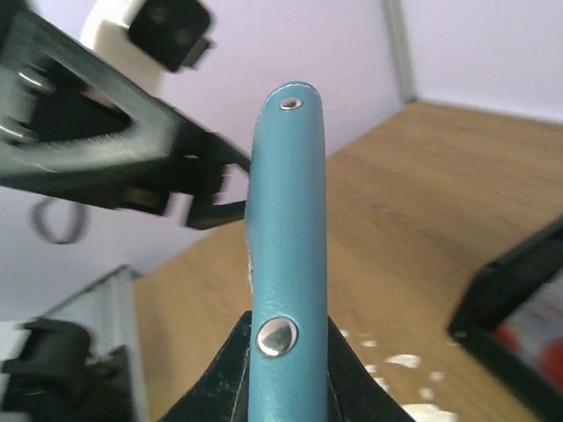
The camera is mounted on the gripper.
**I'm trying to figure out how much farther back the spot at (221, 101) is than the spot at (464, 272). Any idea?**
about 25cm

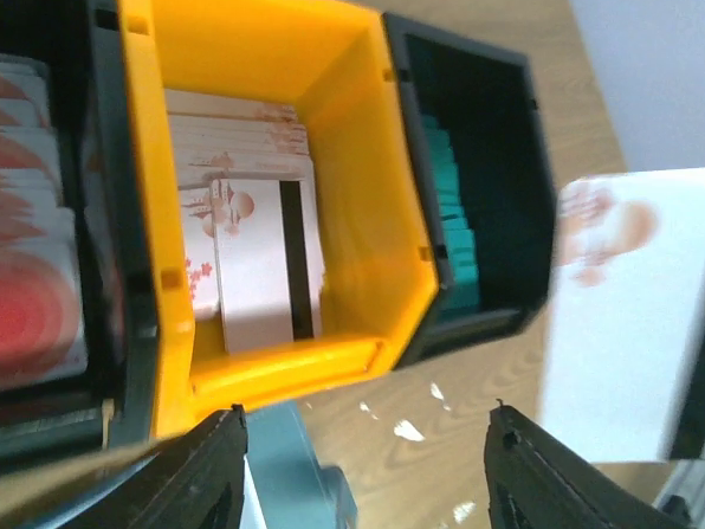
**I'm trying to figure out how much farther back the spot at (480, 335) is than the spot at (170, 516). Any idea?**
about 22cm

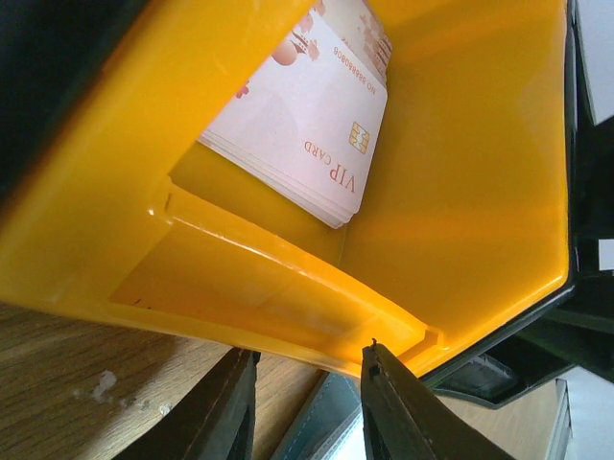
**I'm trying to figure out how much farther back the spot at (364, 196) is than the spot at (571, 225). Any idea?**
about 5cm

